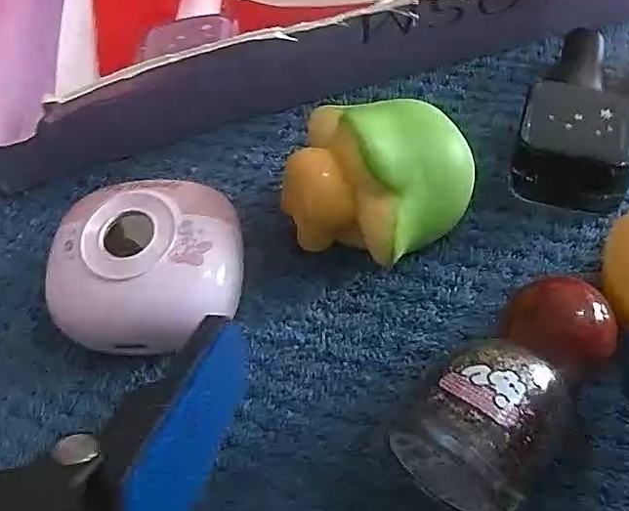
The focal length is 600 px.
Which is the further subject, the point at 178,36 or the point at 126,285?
the point at 178,36

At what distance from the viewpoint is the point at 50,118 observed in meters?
0.156

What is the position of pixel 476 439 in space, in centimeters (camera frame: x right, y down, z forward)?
(2.7, 3.3, 9.9)

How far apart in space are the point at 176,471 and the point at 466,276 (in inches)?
3.55

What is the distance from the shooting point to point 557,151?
0.147 m

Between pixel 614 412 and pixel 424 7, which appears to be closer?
pixel 614 412

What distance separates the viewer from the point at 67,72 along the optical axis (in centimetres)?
22.8

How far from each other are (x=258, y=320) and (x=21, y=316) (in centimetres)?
7.0

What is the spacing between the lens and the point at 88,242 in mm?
140

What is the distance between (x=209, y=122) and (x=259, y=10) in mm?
80

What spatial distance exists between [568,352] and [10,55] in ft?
0.752

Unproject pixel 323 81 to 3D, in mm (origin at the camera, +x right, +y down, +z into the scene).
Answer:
(2, -55, 187)

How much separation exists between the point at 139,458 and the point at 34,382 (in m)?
0.081

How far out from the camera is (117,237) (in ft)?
0.460

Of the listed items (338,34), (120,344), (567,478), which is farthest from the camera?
(338,34)

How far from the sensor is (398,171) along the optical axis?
0.135 metres

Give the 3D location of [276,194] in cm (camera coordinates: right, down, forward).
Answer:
(-1.1, -1.7, 17.4)

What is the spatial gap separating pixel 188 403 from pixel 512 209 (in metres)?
0.107

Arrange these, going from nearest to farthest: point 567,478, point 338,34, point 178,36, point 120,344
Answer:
point 567,478
point 120,344
point 338,34
point 178,36

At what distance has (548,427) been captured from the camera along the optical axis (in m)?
0.103

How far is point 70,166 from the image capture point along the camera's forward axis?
18.3 cm

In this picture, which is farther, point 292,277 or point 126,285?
point 292,277

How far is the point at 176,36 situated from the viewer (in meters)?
0.186
